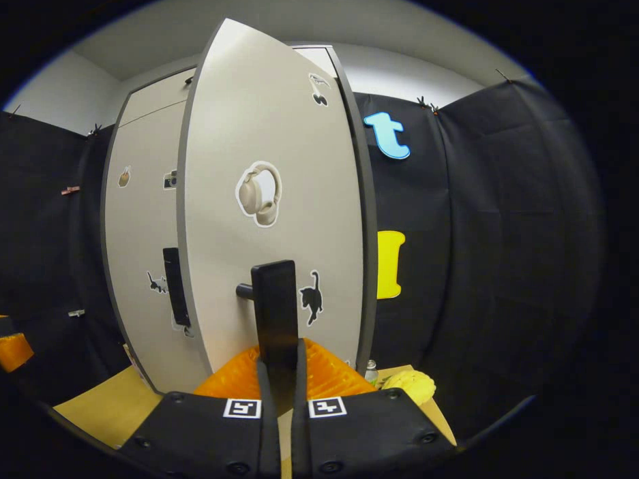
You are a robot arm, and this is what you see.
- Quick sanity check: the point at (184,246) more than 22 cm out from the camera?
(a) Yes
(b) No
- (b) No
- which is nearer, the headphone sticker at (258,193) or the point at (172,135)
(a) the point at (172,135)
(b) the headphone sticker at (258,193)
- (b) the headphone sticker at (258,193)
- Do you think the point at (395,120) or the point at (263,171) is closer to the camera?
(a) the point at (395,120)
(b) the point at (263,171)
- (b) the point at (263,171)
